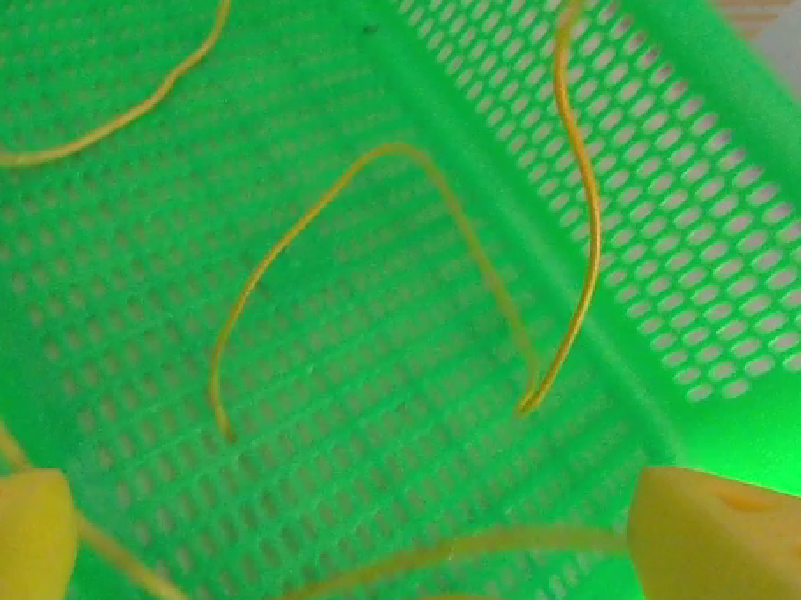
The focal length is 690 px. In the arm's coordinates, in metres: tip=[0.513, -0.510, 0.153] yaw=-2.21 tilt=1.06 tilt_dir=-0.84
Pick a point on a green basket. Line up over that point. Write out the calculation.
Green basket: pixel (673, 261)
Going straight down, the gripper lands at: (203, 596)
Offset right in the image: about 0.147 m
Offset up in the image: about 0.107 m
Image right, in the arm's axes = (cos(yaw), sin(yaw)) = (cos(-2.21), sin(-2.21)) = (-0.597, -0.803)
Image up, in the arm's axes = (-sin(yaw), cos(yaw)) = (0.803, -0.597)
Move = offset right * image right + offset up * image up = 0.147 * (-0.597, -0.803) + 0.107 * (0.803, -0.597) = (-0.002, -0.182) m
New position = tip + move = (0.513, -0.510) + (-0.002, -0.182) = (0.511, -0.692) m
Distance to move = sqrt((-0.002)^2 + (-0.182)^2) = 0.182 m
Already lined up (within 0.02 m)? 0.182 >= 0.02, so no
